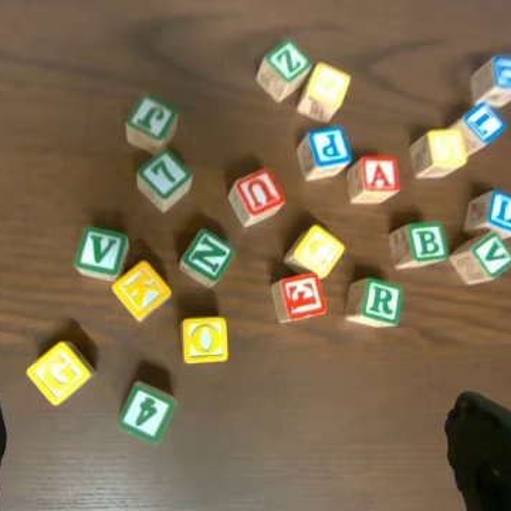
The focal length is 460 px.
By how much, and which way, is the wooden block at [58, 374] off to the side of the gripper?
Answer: Left 4.1 in.
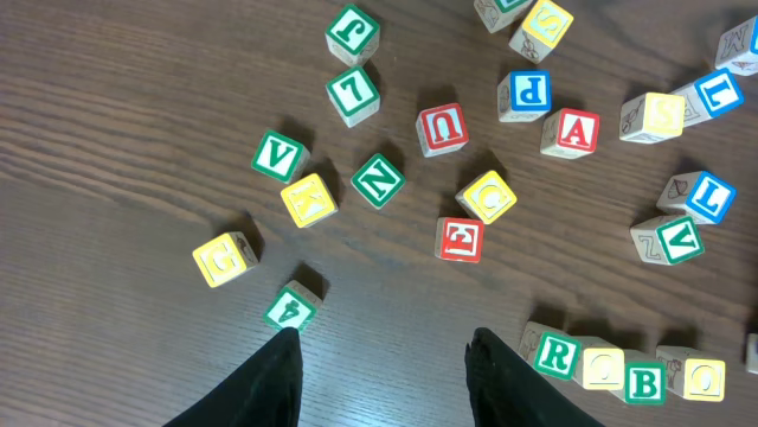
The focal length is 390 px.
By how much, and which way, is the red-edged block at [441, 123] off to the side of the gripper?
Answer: Right 1.7 in.
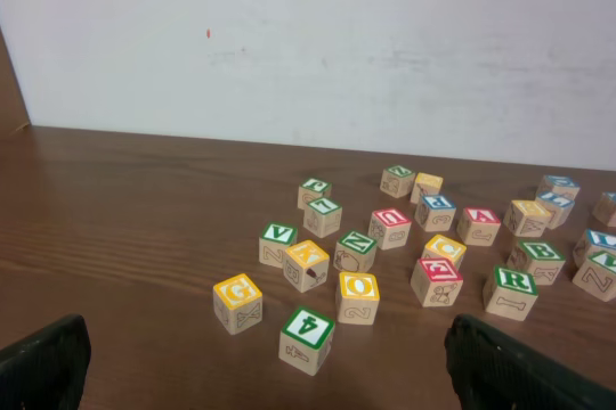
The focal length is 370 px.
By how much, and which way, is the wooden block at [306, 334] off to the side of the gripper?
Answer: Right 1.2 in.
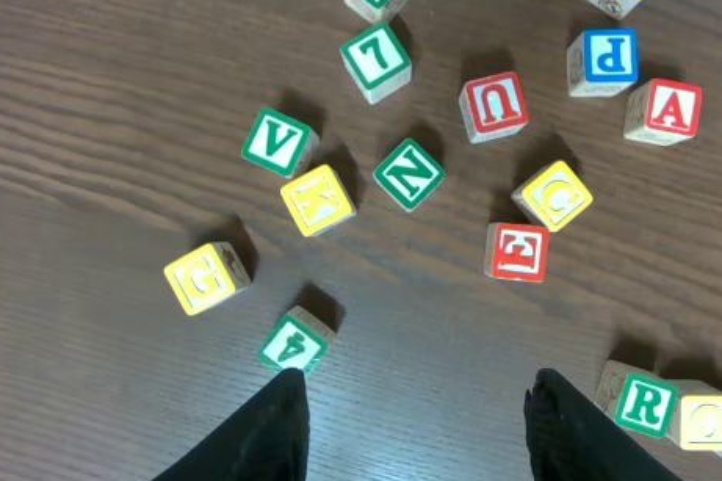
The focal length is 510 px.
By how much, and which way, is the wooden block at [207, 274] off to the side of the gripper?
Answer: Left 4.4 in.
